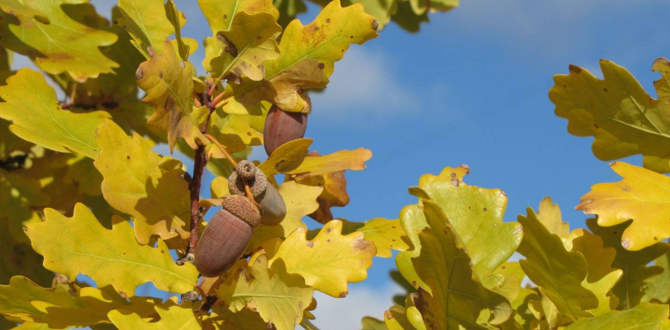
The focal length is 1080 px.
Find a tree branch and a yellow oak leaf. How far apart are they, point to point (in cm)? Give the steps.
Tree branch: at (197, 181), depth ~ 38.4 cm
Yellow oak leaf: at (106, 253), depth ~ 36.7 cm
Offset in the image plane ~ 3.8 cm
Depth offset = 38.4 - 36.7 = 1.7 cm
Distance = sqrt(offset in the image plane**2 + depth offset**2) = sqrt(3.8**2 + 1.7**2) = 4.2 cm
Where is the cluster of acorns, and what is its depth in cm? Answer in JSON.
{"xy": [244, 209], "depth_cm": 36.3}
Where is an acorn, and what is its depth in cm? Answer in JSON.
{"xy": [226, 236], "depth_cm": 35.8}
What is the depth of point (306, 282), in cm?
36.7
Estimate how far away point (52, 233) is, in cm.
36.3
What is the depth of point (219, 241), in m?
0.36
